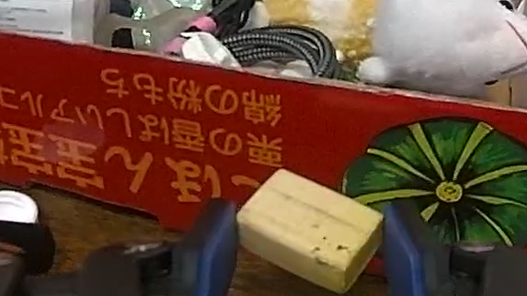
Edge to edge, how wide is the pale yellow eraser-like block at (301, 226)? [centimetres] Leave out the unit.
2.1
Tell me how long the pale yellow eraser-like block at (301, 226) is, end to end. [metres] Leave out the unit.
0.030
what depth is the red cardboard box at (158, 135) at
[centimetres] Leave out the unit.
21.1
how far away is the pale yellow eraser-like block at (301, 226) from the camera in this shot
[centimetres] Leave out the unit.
14.6
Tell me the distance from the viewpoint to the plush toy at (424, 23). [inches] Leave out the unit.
9.0
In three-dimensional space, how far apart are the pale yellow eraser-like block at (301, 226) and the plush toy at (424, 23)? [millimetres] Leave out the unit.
105
